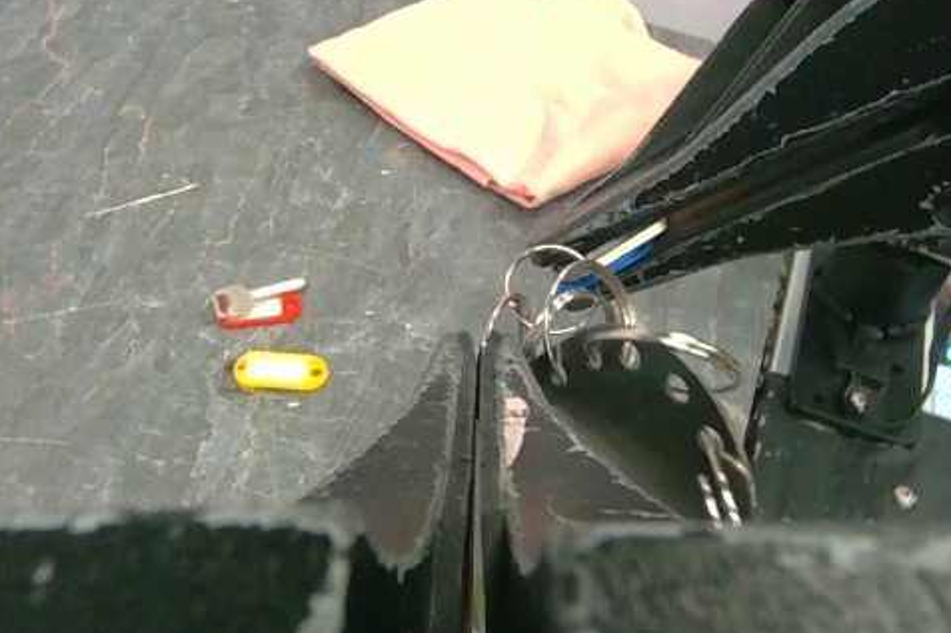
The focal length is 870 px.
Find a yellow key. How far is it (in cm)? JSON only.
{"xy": [268, 372], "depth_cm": 45.5}
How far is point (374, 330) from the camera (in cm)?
48.7
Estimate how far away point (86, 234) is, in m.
0.521
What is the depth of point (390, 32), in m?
0.665
